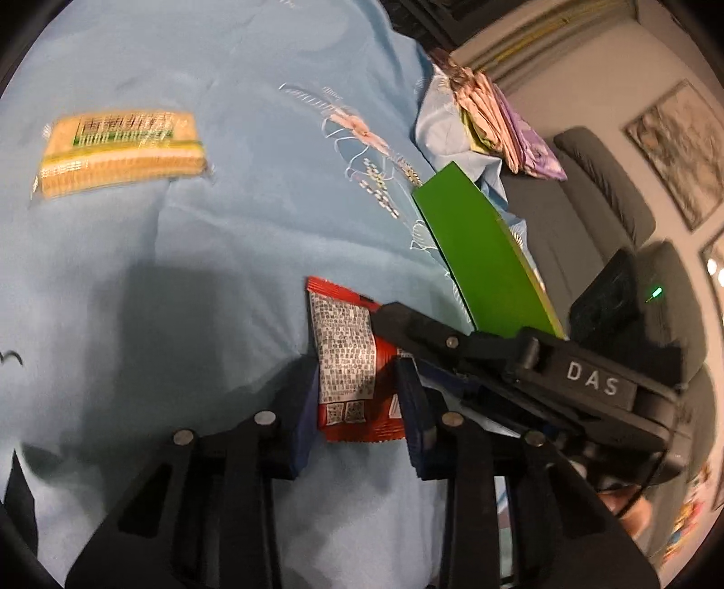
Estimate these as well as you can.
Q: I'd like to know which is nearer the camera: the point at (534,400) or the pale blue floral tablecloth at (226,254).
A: Going with the point at (534,400).
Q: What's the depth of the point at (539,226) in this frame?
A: 67.6 cm or so.
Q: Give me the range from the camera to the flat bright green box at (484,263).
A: Roughly 26.0 cm.
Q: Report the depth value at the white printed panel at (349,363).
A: That's 11.9 cm.
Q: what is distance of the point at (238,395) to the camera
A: Looks like 9.5 cm.
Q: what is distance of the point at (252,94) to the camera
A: Maybe 21.7 cm.
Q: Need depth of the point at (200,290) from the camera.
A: Approximately 10.5 cm.
